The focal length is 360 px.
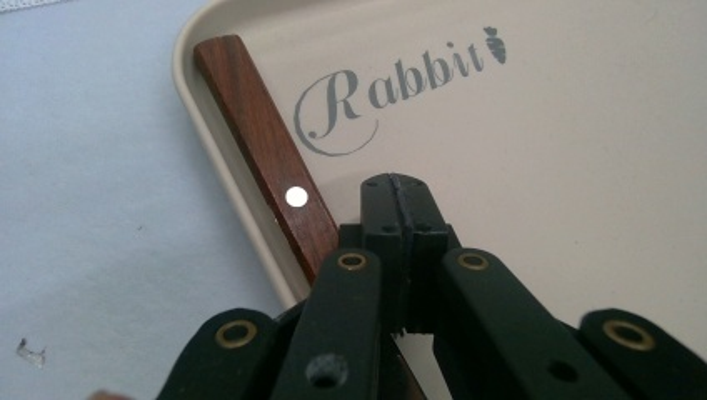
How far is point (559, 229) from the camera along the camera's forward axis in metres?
0.126

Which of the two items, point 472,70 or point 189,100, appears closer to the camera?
point 189,100

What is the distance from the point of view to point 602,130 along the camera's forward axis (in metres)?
0.146

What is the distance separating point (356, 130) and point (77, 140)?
0.087m

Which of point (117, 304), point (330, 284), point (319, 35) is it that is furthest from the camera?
point (319, 35)

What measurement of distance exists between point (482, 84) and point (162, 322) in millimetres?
138

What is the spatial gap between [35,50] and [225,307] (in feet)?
0.356

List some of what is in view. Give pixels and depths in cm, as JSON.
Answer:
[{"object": "wooden handle", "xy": [259, 132], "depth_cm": 10.7}, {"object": "beige tray", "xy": [582, 167], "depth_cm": 13.8}]

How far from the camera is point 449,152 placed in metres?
0.129

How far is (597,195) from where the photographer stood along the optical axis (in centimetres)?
13.4

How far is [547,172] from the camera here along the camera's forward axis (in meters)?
0.134

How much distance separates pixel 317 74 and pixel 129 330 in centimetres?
10.0

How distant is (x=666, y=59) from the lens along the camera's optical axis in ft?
0.559

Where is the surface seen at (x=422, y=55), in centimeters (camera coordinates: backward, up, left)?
(-14.4, 5.8, -2.7)

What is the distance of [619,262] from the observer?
0.125m

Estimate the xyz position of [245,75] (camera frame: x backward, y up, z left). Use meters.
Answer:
(-0.113, 0.039, 0.034)

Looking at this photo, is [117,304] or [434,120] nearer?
[117,304]

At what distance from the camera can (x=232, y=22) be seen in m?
0.126
